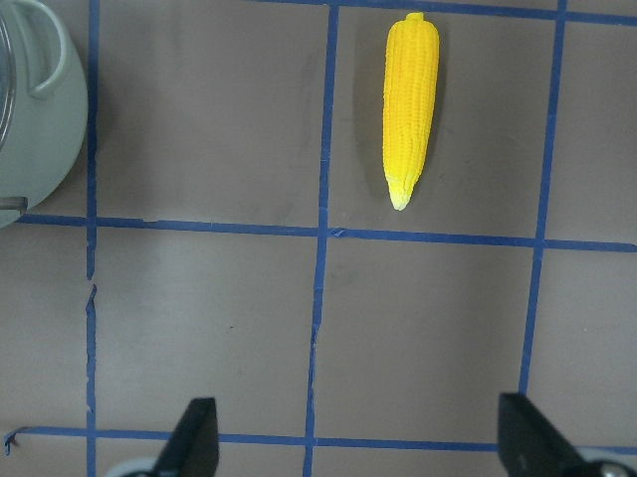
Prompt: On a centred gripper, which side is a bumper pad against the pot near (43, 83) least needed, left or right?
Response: right

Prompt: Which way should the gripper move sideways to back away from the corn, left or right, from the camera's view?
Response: left

